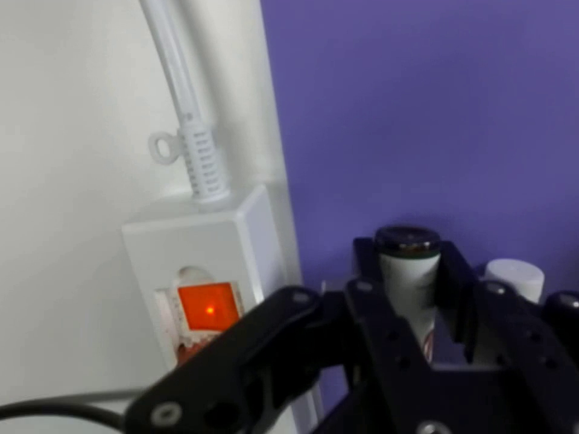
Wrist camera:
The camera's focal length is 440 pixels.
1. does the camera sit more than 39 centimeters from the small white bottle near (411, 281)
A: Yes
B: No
B: No
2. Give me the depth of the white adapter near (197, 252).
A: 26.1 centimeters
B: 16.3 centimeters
B: 16.3 centimeters
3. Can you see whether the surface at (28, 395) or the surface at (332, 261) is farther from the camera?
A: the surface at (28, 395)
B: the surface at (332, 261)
A: the surface at (28, 395)
